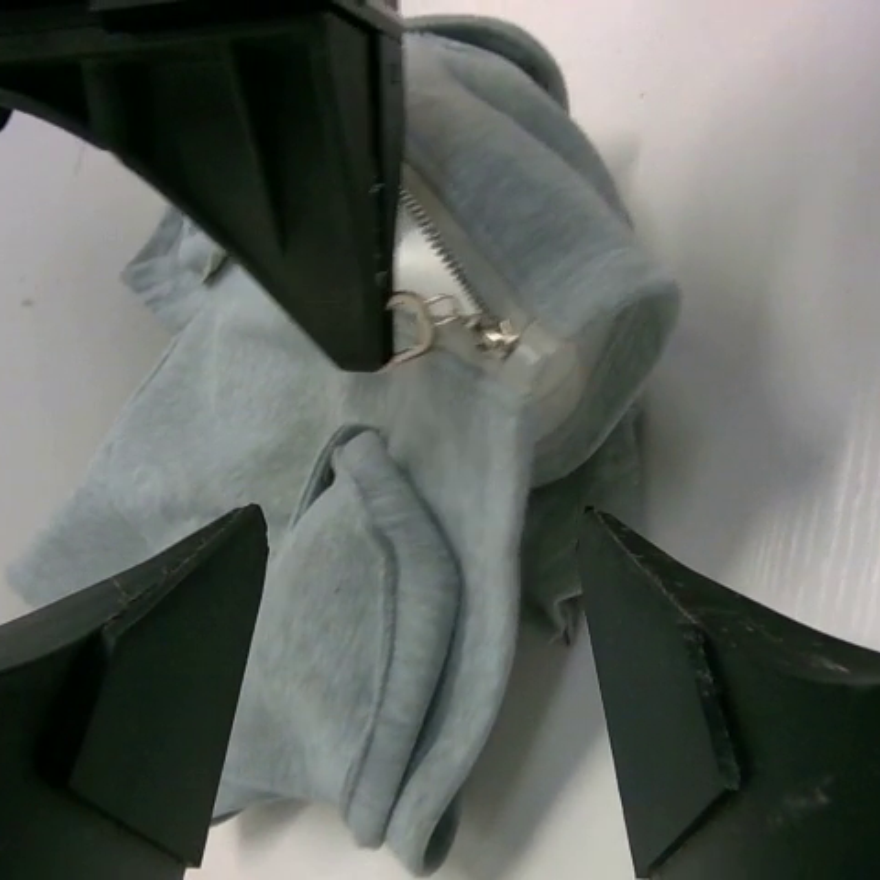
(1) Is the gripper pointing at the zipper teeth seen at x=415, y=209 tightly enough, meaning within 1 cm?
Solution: nope
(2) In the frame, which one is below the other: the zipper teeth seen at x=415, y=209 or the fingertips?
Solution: the fingertips
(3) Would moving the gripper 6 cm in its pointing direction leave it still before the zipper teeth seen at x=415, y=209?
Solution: yep
